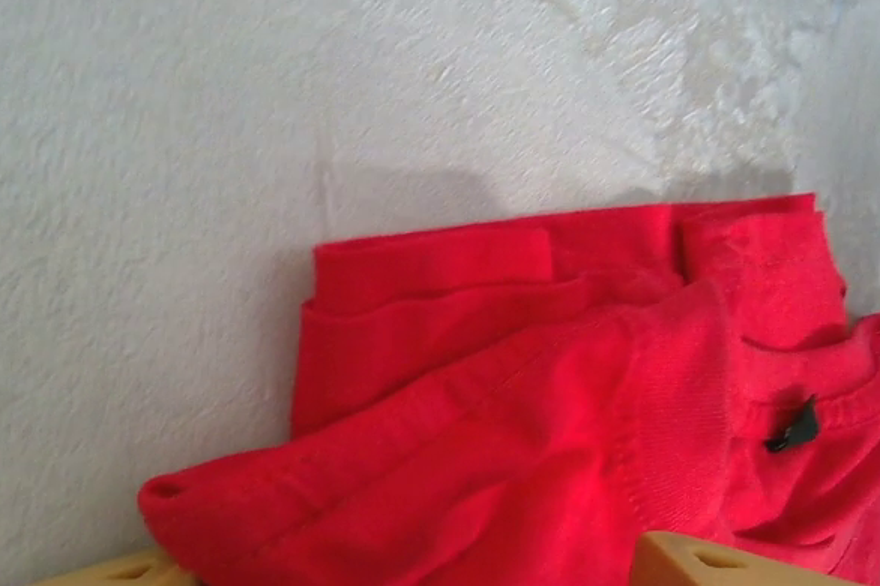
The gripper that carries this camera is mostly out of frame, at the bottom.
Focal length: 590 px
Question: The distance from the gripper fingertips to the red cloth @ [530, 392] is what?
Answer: approx. 35 mm

